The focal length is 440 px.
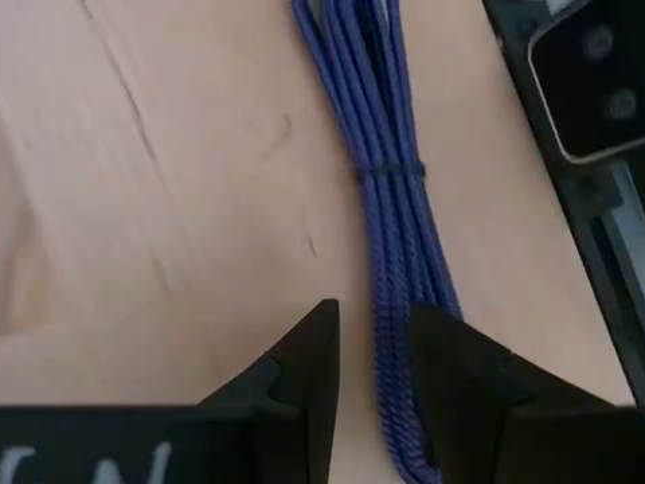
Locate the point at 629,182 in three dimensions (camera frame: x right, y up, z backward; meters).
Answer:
(0.093, 0.018, -0.128)

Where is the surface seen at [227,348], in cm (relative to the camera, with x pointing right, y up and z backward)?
(-2.4, -2.7, -11.2)

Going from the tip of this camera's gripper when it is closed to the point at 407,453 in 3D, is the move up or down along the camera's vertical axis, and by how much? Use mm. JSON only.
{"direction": "down", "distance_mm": 37}

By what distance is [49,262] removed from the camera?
0.104 meters

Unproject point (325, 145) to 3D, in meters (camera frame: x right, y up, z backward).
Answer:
(0.001, 0.028, -0.126)

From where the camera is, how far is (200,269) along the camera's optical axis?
0.113 meters

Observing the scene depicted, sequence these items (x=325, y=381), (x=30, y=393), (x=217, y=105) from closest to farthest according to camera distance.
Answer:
(x=325, y=381), (x=30, y=393), (x=217, y=105)

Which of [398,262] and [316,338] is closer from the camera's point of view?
[316,338]

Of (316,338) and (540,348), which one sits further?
(540,348)

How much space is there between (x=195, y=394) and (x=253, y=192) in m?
0.054

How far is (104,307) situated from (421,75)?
11.3 cm

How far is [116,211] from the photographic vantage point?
0.358 ft

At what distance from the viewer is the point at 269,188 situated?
0.394 ft

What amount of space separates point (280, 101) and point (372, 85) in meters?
0.027

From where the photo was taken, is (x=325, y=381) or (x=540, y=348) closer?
(x=325, y=381)

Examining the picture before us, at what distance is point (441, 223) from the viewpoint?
133mm

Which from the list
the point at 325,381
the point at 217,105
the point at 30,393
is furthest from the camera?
the point at 217,105

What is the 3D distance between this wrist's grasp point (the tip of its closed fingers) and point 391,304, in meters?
0.011

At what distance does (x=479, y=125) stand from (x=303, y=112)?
5.9 cm

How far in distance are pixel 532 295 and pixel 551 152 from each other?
1.86 inches

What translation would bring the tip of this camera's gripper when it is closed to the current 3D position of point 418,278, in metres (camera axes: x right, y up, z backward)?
(0.013, 0.010, -0.011)

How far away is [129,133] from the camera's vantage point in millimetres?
113

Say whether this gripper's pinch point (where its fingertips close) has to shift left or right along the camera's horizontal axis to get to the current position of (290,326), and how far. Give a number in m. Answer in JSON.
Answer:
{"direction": "left", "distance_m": 0.022}

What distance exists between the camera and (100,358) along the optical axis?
0.341ft

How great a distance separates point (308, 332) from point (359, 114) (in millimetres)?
67

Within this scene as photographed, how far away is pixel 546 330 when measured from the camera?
5.43 inches

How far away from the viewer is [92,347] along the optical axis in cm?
10.4
